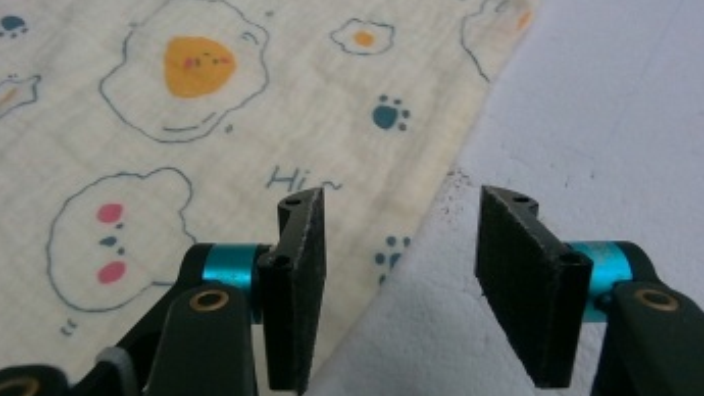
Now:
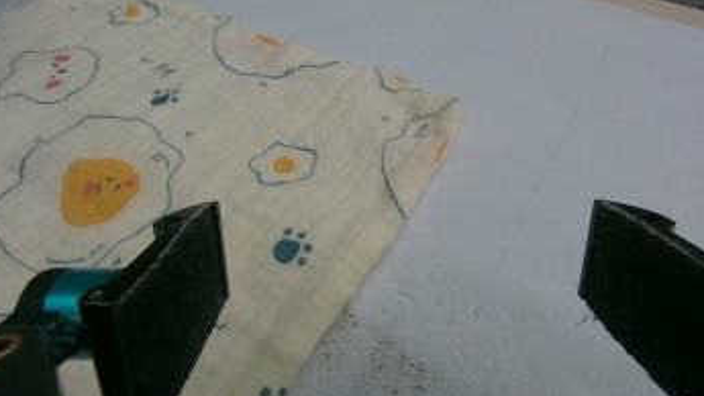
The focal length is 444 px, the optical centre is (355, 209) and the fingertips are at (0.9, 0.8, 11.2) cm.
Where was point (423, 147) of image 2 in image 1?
[504, 20]
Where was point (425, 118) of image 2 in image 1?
out of view
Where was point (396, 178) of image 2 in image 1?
[478, 49]
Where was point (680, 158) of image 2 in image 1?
out of view
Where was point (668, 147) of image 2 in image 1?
out of view
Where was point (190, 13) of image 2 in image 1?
out of view
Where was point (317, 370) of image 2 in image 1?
[437, 223]
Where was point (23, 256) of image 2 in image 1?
[142, 125]
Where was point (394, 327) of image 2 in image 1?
[510, 187]
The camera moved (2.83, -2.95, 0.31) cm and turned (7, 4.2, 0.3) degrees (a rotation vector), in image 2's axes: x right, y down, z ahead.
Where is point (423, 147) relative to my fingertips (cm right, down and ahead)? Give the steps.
In image 1: (504, 20)
Lens distortion: small
Without the rotation = (504, 20) rotated by (-7, -4.2, -0.3) degrees = (462, 84)
Disparity in y = 84 − 147 = -63 px
Pixels from centre = 84 − 209 = -125 px
Depth = (focal length × move down − pixels from centre × move ahead) ÷ disparity = (444 × (-2.95) − (-125) × 0.31) ÷ (-63) = (-1309.8 − (-38.75)) ÷ (-63) = -1271.05 ÷ (-63) = 20.2 cm
Right of the camera = (x − centre x) × depth ÷ focal length = (423 − 355) × 20.2 ÷ 444 = 3.1 cm
Down from the camera = (y − centre y) × depth ÷ focal length = (147 − 209) × 20.2 ÷ 444 = -2.8 cm
From the fingertips = (right, down, depth) − fingertips = (3.1, -2.8, 20.2) − (0.9, 0.8, 11.2) = (2.2, -3.6, 9.0) cm
Would the fingertips close on that exact spot? no
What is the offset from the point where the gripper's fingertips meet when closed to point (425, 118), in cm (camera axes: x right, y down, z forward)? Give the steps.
In image 1: out of view, so can't triangulate
Depth by eye ≈ 21.9 cm
Right of the camera = (x − centre x) × depth ÷ focal length = (425 − 355) × 21.9 ÷ 444 = 3.5 cm
Down from the camera = (y − centre y) × depth ÷ focal length = (118 − 209) × 21.9 ÷ 444 = -4.5 cm
From the fingertips = (right, down, depth) − fingertips = (3.5, -4.5, 21.9) − (0.9, 0.8, 11.2) = (2.6, -5.3, 10.7) cm
Would the fingertips close on that exact spot? no
